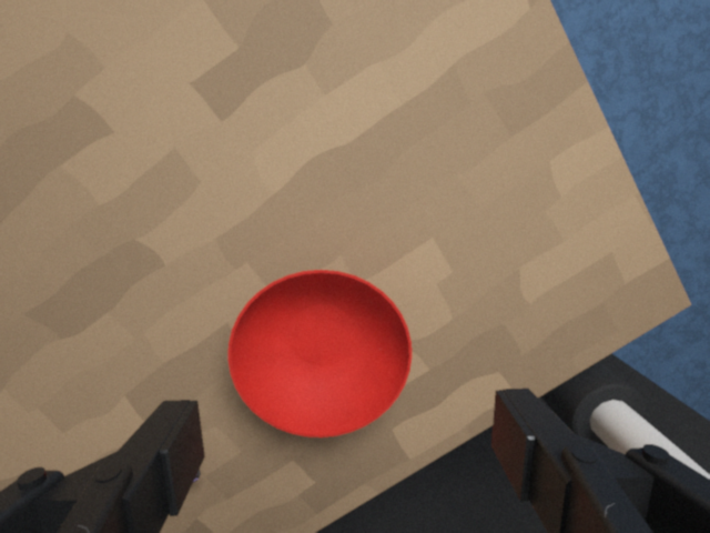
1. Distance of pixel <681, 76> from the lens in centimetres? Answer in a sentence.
The depth is 115.2 cm.
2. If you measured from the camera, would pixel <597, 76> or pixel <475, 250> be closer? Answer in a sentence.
I'd say pixel <475, 250>.
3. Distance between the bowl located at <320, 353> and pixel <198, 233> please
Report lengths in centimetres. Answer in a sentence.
It's about 18.4 cm.
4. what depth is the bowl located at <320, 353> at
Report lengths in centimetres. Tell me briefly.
Somewhere near 46.0 cm.
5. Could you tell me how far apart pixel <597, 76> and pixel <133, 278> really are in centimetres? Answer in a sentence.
My estimate is 127.1 cm.
